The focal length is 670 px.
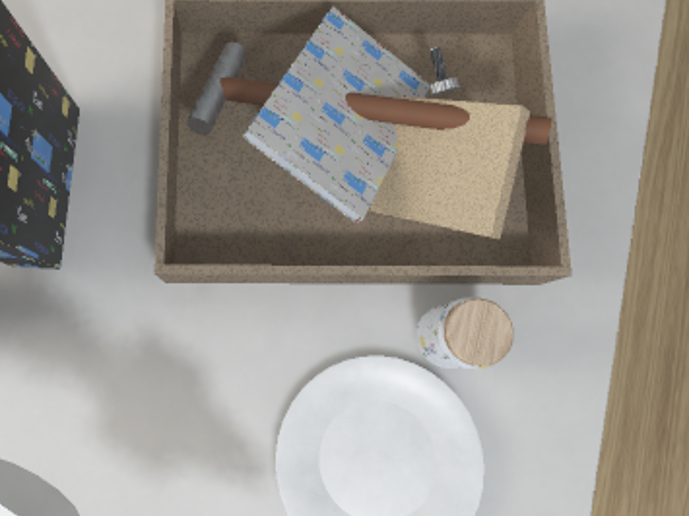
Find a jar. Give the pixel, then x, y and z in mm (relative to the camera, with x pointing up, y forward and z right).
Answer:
(464, 334), at (-66, 610, 104)

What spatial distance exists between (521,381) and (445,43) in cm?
38.3

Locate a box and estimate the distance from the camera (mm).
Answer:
(457, 169), 621 mm

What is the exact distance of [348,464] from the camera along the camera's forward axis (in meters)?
0.69

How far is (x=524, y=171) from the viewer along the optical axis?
0.76 m

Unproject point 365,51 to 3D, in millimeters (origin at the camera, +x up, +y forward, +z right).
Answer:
(211, 673, 21)

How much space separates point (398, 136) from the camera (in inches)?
25.88

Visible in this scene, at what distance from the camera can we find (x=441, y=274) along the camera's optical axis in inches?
25.90

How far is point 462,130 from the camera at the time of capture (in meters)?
0.62

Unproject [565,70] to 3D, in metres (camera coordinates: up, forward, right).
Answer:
(0.216, 0.790, 0.252)

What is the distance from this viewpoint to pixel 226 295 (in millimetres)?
703

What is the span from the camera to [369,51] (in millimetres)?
676

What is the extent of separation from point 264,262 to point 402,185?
0.561 feet

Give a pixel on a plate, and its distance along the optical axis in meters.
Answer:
[379, 466], 0.693 meters

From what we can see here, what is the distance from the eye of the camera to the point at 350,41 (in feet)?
2.19
